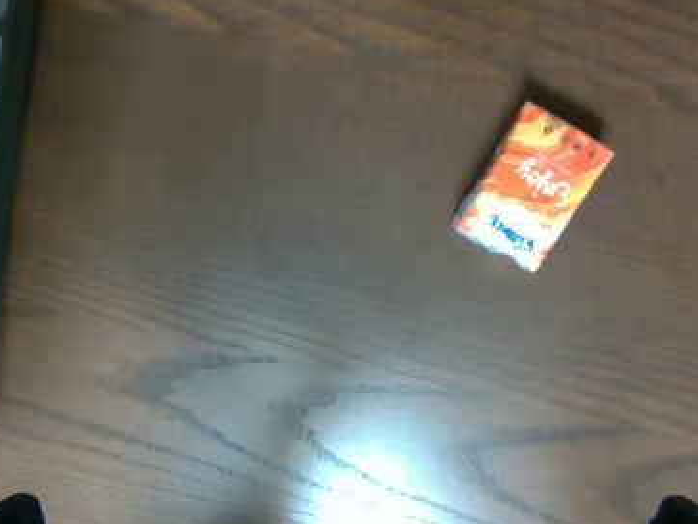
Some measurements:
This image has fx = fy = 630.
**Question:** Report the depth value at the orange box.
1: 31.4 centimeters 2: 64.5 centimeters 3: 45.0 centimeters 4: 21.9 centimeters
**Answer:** 1

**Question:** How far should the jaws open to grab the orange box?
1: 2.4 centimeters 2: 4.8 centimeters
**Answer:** 2

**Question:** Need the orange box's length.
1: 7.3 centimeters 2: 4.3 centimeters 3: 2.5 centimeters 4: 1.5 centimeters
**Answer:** 1

